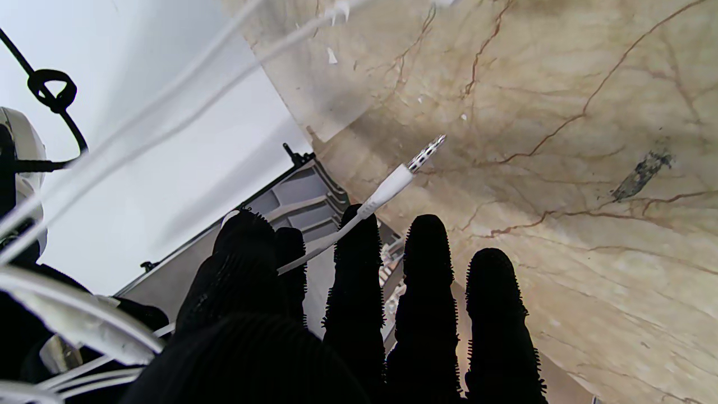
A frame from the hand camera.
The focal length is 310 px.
**distance the spot at pixel (218, 120) and the spot at pixel (648, 268)
Use millimeters.**
roughly 1522 millimeters

**What's the camera's distance to the spot at pixel (322, 118)? Use millimeters.**
roughly 564 millimeters

**How far off is the spot at pixel (459, 267) from whoever took this picture? Use millimeters.**
roughly 470 millimeters

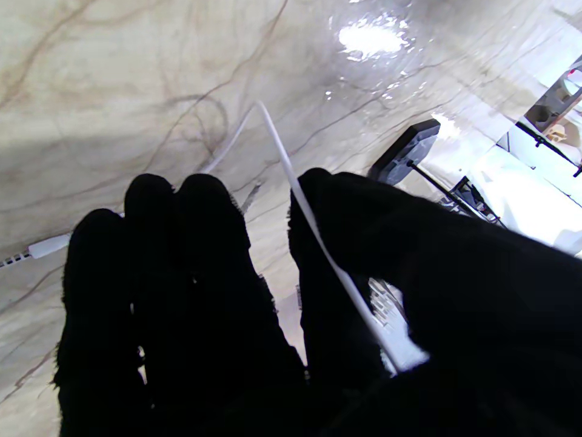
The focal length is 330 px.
**distance the plug at (34, 250) and the spot at pixel (220, 158)
Use millimeters.**
roughly 95 millimeters

**What's the camera's distance to the spot at pixel (33, 386)? Use millimeters.**
roughly 219 millimeters

**How far off is the plug at (34, 250) from whoever took this picture? Use millimeters.**
roughly 134 millimeters

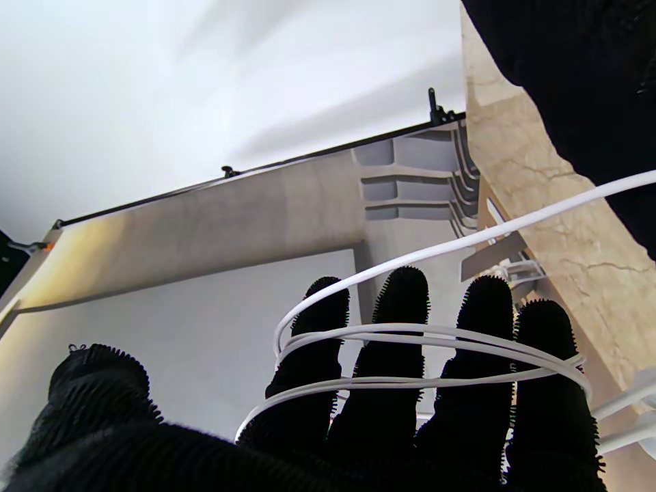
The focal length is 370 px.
**distance the spot at pixel (334, 94) and the spot at pixel (450, 132)
Use millimeters.**
roughly 754 millimeters

**What's the camera's distance to the spot at pixel (351, 68)? Use millimeters.**
roughly 1444 millimeters

**How far off is the spot at pixel (450, 132) from whoever took this picture? Use millimeters.**
roughly 883 millimeters

